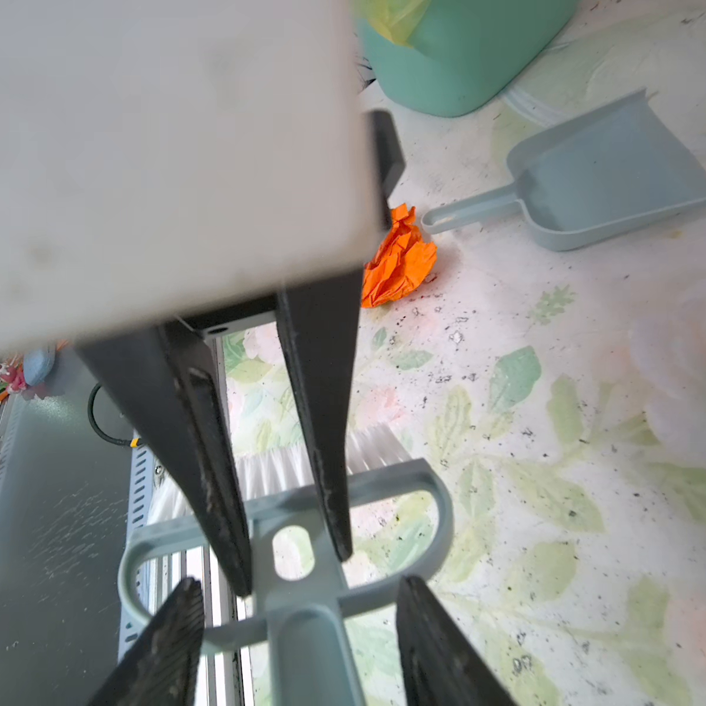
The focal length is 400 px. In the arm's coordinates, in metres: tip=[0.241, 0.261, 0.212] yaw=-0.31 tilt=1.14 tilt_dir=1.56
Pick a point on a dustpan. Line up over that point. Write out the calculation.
Dustpan: at (602, 177)
Going straight down, the gripper lands at: (310, 602)
Offset right in the image ≈ 0.169 m
Offset up in the image ≈ 0.285 m
Image right, in the arm's axes = (cos(yaw), sin(yaw)) = (cos(-0.31), sin(-0.31)) = (0.952, -0.305)
Image up, in the arm's axes = (-sin(yaw), cos(yaw)) = (0.305, 0.952)
Move = offset right * image right + offset up * image up = 0.169 * (0.952, -0.305) + 0.285 * (0.305, 0.952) = (0.248, 0.220) m
Target = tip + move = (0.241, 0.261) + (0.248, 0.220) = (0.489, 0.481) m
Length of the move = sqrt(0.248^2 + 0.220^2) = 0.332 m
Lined up before moving (within 0.02 m)? 0.332 >= 0.02, so no
